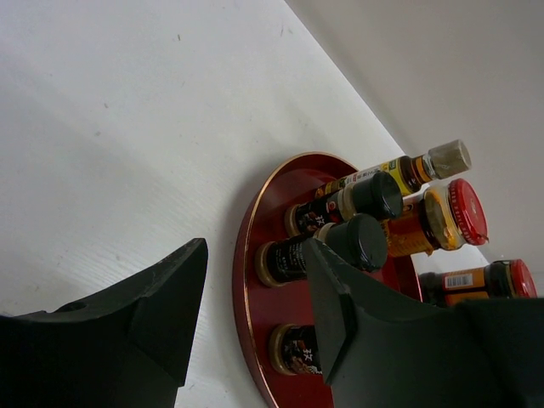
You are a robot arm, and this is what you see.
What's the z-distance of the surface at x=143, y=226 from the camera?
Maybe 9.1 inches.
Which would the camera see as farther away: the surface at x=110, y=129 or the surface at x=154, y=29?
That's the surface at x=154, y=29.
At what distance from the camera does the surface at x=458, y=320 appear?
I'd say 1.5 inches.
At what distance from the camera does the surface at x=455, y=390 appear?
Approximately 1.5 inches.
What's the camera's distance to the surface at x=471, y=219?
Approximately 11.5 inches.
Looking at this photo, what's the depth of the surface at x=71, y=154?
8.3 inches or so.
